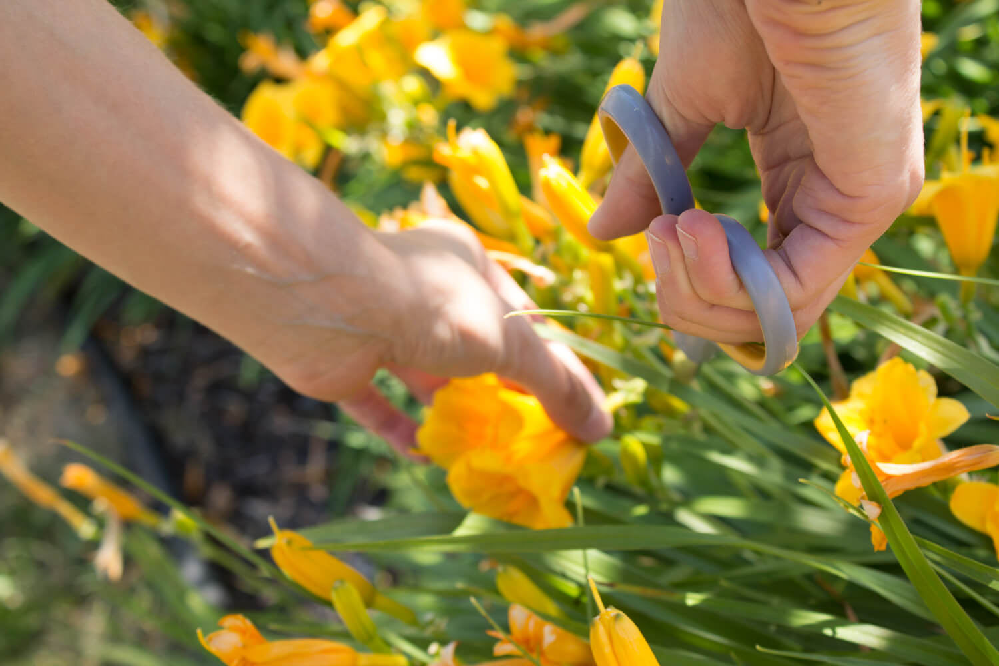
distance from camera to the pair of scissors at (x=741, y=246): 25.9 cm
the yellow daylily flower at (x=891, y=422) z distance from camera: 33.5 cm
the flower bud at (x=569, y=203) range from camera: 35.9 cm
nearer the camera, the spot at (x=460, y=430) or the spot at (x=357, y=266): the spot at (x=357, y=266)
